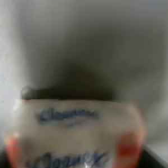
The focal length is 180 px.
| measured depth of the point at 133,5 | 78 millimeters |
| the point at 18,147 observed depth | 66 millimeters |
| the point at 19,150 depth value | 65 millimeters |
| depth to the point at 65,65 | 85 millimeters |
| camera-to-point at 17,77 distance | 84 millimeters |
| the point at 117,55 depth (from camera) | 85 millimeters |
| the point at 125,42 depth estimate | 83 millimeters |
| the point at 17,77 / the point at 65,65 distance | 23 millimeters |
